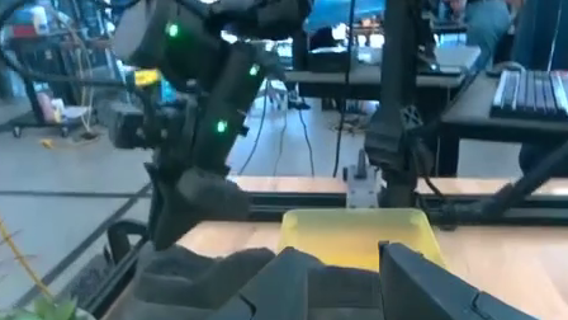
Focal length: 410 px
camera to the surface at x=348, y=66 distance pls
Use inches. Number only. 41
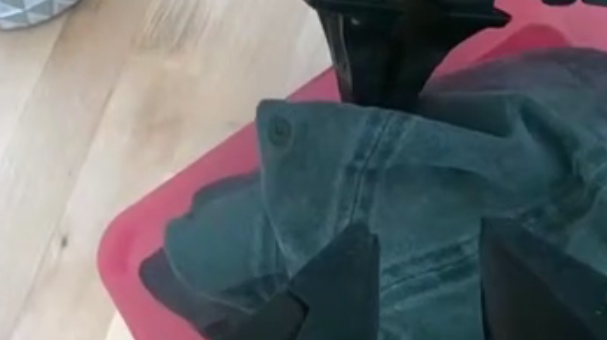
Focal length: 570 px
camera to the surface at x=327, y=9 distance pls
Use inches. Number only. 7
